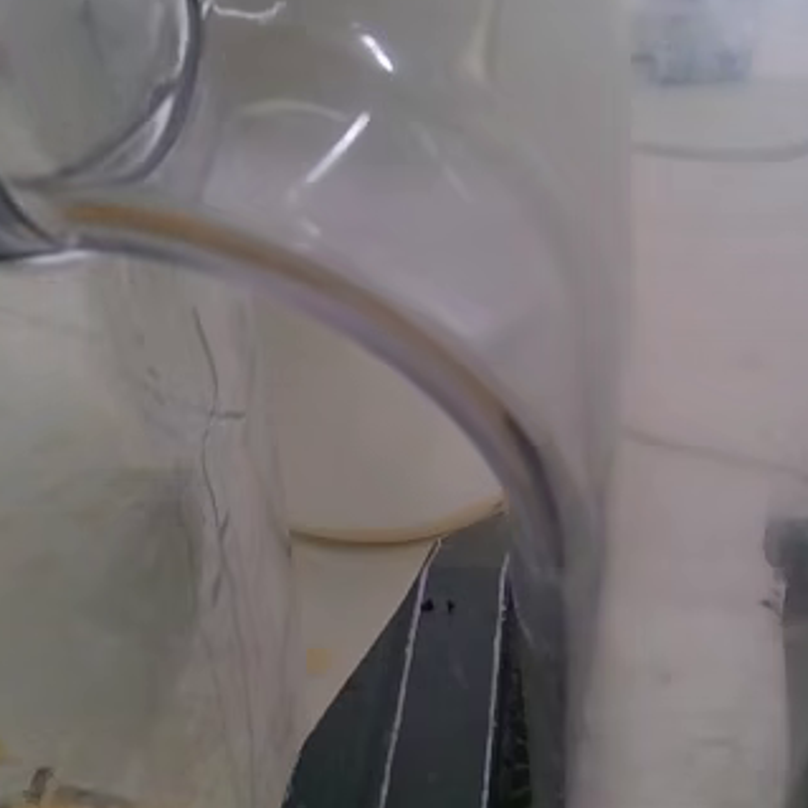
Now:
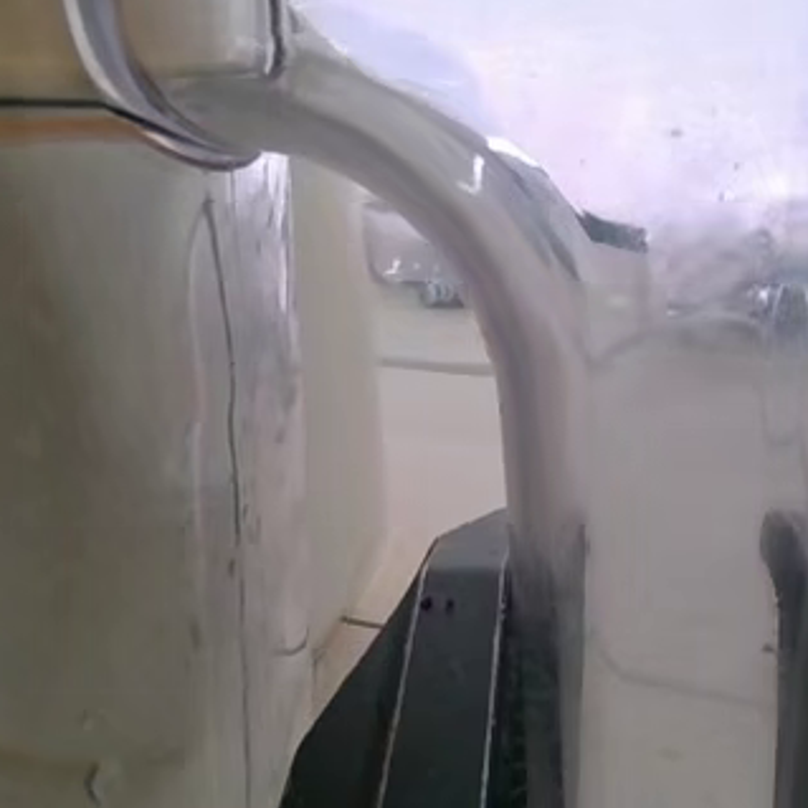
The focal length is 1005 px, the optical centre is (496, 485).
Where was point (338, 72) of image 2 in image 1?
moved
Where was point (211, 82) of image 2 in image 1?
moved
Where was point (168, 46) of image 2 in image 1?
moved
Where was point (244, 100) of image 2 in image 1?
moved
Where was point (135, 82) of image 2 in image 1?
moved
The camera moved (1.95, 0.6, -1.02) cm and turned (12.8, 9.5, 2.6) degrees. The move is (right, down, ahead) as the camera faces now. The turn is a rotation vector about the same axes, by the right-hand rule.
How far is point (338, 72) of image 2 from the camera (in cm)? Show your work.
Same point in image 1: it moved, so can't triangulate
Estimated depth ≈ 6.8 cm
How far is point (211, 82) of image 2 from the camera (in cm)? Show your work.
Same point in image 1: it moved, so can't triangulate
Estimated depth ≈ 6.7 cm
